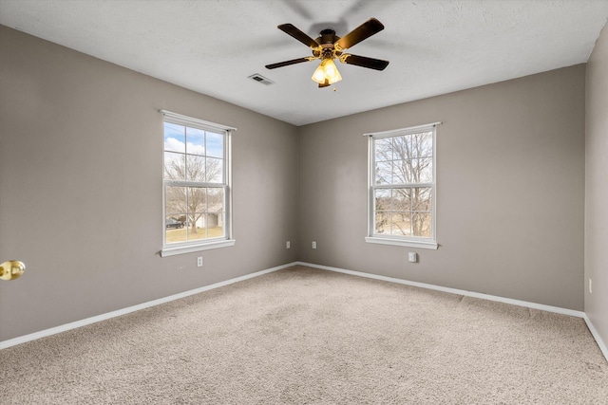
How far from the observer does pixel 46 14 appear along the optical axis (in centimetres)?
213

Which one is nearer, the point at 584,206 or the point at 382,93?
the point at 584,206

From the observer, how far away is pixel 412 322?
2.74m

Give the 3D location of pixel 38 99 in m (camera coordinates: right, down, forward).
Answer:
(-2.21, -0.86, 2.43)

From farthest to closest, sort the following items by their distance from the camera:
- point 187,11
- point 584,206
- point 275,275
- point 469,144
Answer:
1. point 275,275
2. point 469,144
3. point 584,206
4. point 187,11

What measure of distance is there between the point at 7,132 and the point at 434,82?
4020 mm

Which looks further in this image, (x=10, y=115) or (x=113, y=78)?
(x=113, y=78)

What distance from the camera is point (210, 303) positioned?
325 cm

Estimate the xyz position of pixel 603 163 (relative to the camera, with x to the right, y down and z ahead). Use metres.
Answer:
(2.31, -0.30, 2.24)

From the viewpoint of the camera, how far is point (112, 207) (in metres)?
2.88

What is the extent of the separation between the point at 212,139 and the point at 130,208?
4.60ft

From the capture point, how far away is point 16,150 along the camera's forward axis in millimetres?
2318

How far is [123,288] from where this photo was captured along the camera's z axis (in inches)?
116

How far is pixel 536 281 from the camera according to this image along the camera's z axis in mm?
3090

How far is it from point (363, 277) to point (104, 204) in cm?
338

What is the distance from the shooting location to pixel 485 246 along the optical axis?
3385mm

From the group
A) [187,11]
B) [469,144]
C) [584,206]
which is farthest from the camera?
[469,144]

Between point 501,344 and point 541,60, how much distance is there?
2.64 meters

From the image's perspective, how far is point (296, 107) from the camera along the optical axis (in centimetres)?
420

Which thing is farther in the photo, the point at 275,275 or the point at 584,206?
the point at 275,275

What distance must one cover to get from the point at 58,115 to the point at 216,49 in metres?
1.48

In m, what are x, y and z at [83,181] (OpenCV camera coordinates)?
(-2.03, -0.19, 2.68)

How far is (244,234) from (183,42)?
2.56m
